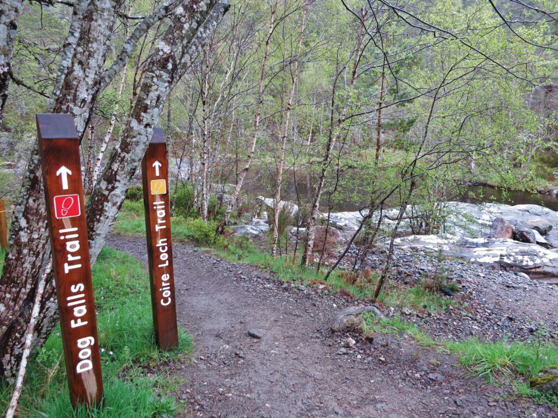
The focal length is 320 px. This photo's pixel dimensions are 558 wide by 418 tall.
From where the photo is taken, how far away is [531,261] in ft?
32.5

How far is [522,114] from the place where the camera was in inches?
211

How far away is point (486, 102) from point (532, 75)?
1.86m

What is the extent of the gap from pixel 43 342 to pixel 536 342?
6847 mm

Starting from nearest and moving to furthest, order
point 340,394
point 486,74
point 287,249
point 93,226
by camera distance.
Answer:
point 93,226 < point 340,394 < point 486,74 < point 287,249

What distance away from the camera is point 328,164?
6.45 meters

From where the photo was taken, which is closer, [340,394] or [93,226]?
[93,226]

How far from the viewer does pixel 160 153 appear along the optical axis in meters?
3.09

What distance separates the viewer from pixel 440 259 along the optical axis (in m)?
7.79

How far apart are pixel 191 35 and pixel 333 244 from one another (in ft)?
30.5

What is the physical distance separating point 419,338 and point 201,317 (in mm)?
3059

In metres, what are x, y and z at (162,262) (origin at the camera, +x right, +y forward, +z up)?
(-1.16, 3.21, -0.54)

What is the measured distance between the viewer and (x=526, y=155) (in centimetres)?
567

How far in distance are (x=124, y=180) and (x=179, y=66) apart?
3.48 feet

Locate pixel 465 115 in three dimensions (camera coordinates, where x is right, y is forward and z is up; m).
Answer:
(3.23, 5.56, 1.62)

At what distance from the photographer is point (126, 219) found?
10906mm

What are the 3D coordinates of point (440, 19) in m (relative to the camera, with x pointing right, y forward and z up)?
(3.51, 6.98, 4.11)

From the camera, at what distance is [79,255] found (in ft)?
6.80

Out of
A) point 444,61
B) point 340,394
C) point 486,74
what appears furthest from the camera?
point 444,61

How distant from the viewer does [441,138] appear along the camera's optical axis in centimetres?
584

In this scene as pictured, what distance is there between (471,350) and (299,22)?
850 centimetres

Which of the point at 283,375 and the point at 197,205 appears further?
the point at 197,205

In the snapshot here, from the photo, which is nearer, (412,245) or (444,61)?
(444,61)
